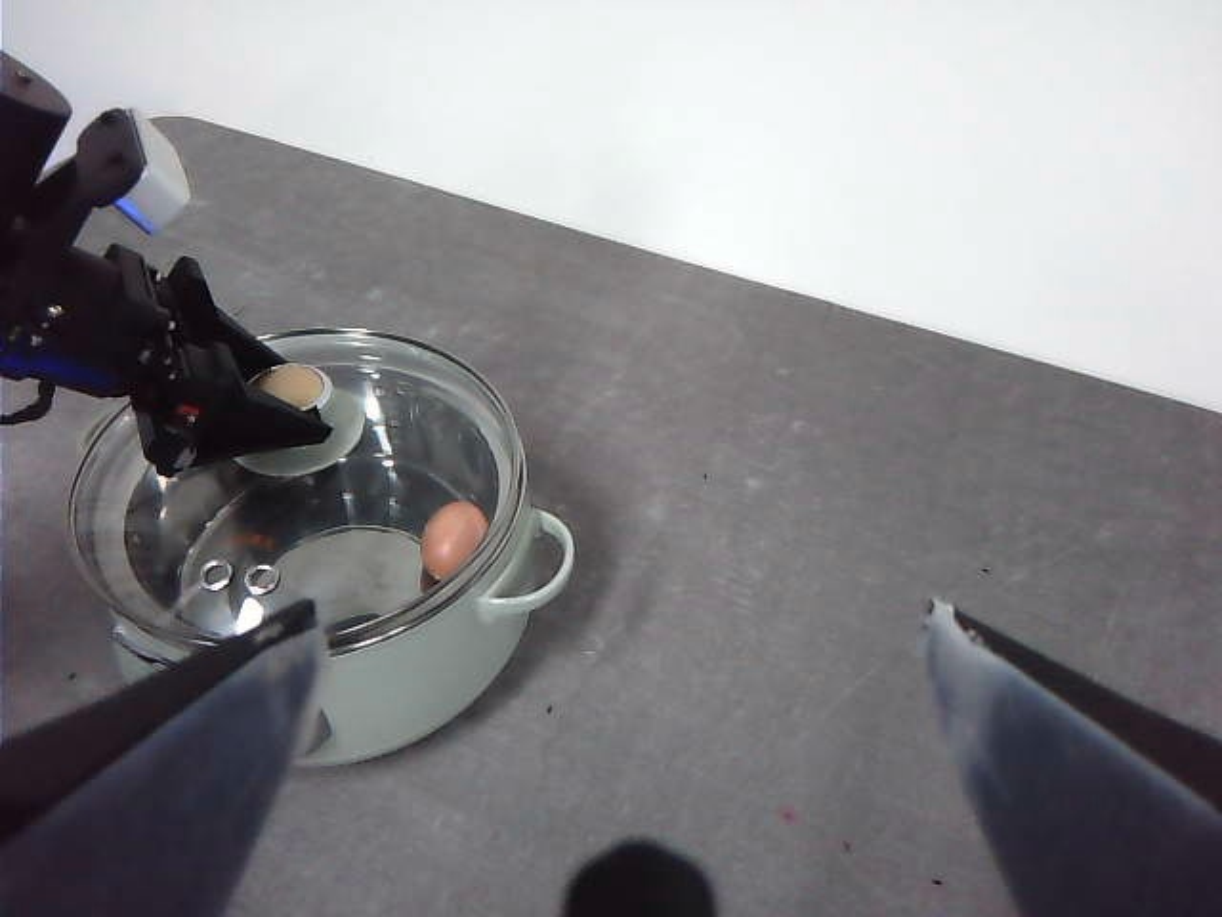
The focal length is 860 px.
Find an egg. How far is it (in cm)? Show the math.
Position in the image: (455, 530)
Edge pixels: (424, 566), (478, 506)
Size in pixels = √((478 - 424)² + (566 - 506)²) = 81 px
Physical size ≈ 5.0 cm
Distance from the camera = focal length × physical size / size in pixels = 860 × 5.0 / 81 = 53.1 cm
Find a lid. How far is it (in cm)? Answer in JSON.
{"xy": [197, 553], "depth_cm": 54.3}
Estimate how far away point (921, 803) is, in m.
0.525
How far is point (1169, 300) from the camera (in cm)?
75.0
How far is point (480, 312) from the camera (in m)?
0.812
